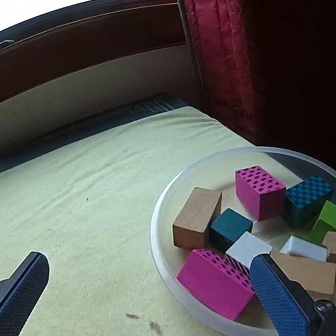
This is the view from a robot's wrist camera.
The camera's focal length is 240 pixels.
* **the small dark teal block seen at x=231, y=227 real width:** 3.8 cm.
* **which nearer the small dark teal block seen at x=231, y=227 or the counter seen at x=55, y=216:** The small dark teal block.
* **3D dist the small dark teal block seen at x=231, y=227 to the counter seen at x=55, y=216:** 21.7 cm.
